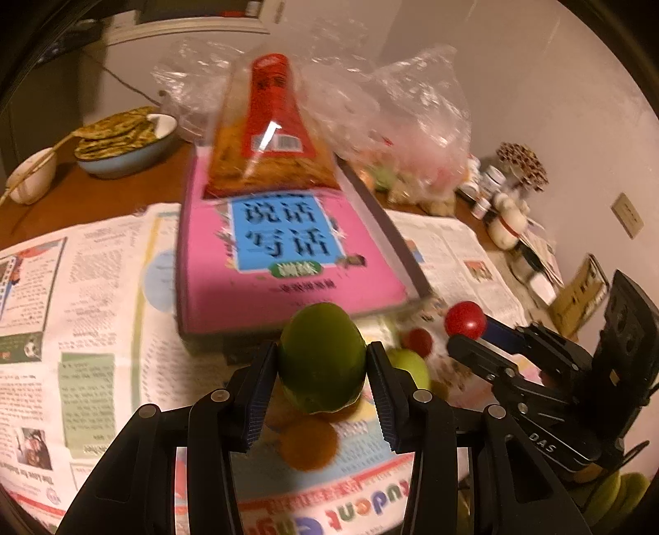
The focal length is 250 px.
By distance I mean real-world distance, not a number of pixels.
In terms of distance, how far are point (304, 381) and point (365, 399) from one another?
11.4 cm

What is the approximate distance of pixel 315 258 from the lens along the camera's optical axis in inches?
10.17

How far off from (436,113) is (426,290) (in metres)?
0.264

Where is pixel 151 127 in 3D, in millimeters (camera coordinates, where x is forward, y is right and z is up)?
(300, -296, 264)

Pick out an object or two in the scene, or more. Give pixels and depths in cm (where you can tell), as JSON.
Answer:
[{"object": "red tomato", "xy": [466, 320], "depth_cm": 15.2}, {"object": "pink book", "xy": [284, 263], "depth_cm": 24.3}, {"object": "shallow box", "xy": [396, 238], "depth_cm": 28.2}, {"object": "newspaper", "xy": [95, 370]}, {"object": "red snack bag", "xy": [272, 136], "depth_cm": 25.9}, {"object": "paler green fruit", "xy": [408, 366]}]

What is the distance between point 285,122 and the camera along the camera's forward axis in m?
0.264

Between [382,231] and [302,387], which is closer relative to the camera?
[302,387]

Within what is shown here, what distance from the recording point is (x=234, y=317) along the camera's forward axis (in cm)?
19.4

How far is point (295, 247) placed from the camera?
25.9 cm

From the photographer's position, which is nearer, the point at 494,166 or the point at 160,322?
the point at 160,322

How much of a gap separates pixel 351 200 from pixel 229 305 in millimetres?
227

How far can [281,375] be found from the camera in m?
0.113

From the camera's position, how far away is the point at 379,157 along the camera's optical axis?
1.093ft

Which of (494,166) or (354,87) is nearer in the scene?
(354,87)

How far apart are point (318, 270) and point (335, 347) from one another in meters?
0.147

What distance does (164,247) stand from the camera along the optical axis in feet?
0.728

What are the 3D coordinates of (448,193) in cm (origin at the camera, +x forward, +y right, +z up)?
(37.5, 21.0, 15.0)

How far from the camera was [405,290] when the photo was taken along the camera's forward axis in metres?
0.259
